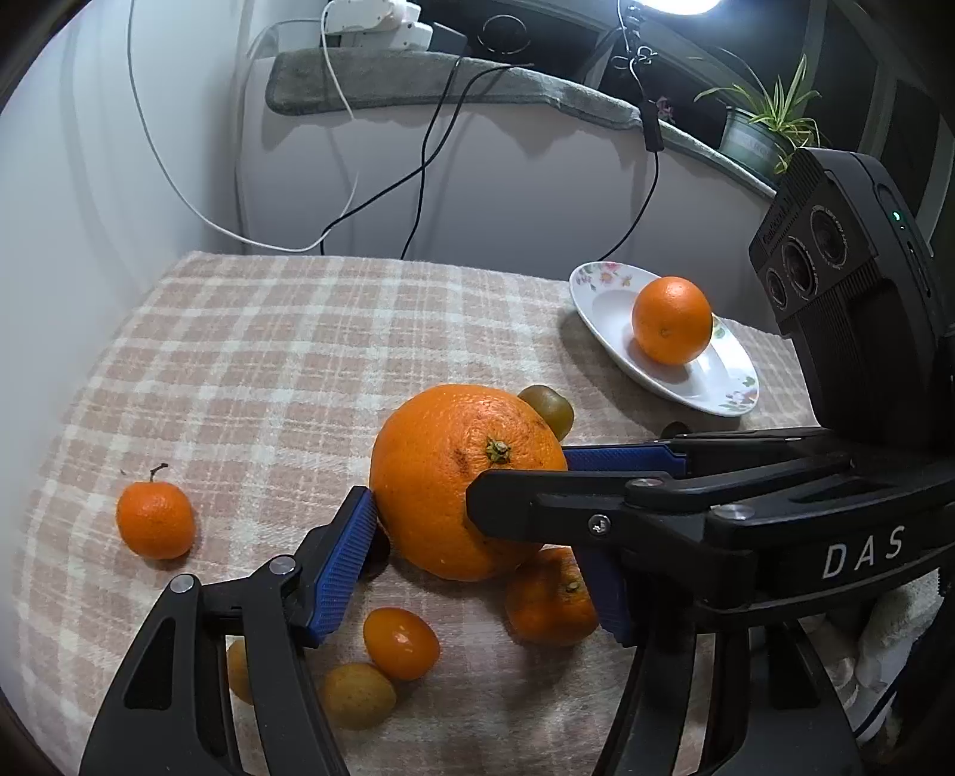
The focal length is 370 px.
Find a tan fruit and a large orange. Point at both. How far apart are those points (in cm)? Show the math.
Tan fruit: at (359, 696), depth ~ 8.2 cm
Large orange: at (460, 478), depth ~ 10.5 cm
Offset in the image plane ~ 7.7 cm
Depth offset = 10.5 - 8.2 = 2.3 cm
Total distance = sqrt(offset in the image plane**2 + depth offset**2) = sqrt(7.7**2 + 2.3**2) = 8.0 cm
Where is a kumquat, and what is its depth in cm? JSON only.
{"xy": [400, 642], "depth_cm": 9.8}
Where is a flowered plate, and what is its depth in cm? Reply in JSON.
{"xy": [609, 299], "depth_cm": 28.6}
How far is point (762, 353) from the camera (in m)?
0.35
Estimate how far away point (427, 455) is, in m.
0.11
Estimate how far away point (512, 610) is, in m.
0.11
